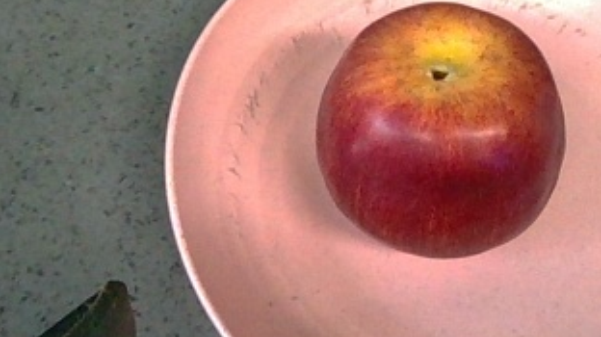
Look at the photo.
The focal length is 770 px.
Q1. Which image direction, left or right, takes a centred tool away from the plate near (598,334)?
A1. Left.

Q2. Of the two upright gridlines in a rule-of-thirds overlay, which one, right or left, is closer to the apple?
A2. Right.

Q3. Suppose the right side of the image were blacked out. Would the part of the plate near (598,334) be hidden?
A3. Yes.

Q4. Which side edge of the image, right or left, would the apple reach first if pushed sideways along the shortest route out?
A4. Right.

